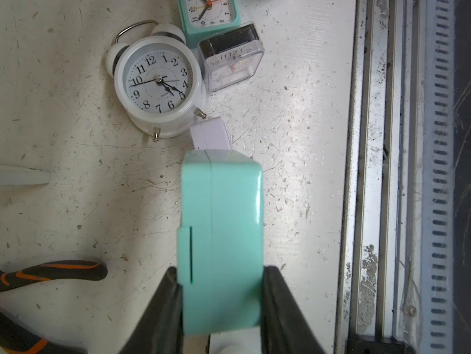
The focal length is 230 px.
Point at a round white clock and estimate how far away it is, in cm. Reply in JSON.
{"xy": [152, 68], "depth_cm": 22.7}
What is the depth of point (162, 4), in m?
0.272
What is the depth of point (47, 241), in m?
0.235
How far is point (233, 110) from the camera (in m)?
0.264
